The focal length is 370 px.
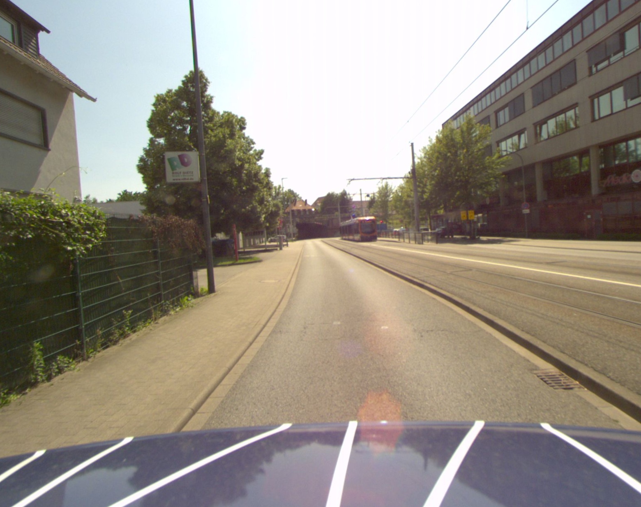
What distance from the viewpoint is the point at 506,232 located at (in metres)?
37.7

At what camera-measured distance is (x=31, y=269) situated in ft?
14.1

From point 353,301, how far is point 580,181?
3119 centimetres

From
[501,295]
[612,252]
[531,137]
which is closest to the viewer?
[501,295]

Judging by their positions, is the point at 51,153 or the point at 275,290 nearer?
the point at 275,290

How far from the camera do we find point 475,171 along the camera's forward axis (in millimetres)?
34290

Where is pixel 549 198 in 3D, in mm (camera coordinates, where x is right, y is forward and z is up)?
(22619, 34447, 5386)

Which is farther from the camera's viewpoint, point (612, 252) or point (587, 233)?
point (587, 233)

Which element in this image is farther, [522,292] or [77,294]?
[522,292]

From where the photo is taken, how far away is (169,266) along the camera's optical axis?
8018 millimetres

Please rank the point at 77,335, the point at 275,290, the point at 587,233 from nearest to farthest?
1. the point at 77,335
2. the point at 275,290
3. the point at 587,233

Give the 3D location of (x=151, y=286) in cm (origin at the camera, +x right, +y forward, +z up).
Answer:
(-302, 716, -58)

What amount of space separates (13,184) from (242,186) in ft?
47.5

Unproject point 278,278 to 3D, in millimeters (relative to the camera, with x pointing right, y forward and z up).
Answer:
(-1436, 14065, -891)

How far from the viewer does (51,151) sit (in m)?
14.1

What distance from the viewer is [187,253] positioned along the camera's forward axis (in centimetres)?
884

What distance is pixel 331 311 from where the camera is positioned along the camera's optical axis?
7988 millimetres

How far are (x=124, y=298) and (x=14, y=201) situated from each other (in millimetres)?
9350

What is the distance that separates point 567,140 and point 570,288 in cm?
2869

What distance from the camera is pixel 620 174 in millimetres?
25818

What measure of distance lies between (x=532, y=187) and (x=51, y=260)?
42402 mm

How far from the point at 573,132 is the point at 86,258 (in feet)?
115

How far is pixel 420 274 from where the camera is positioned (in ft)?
40.4
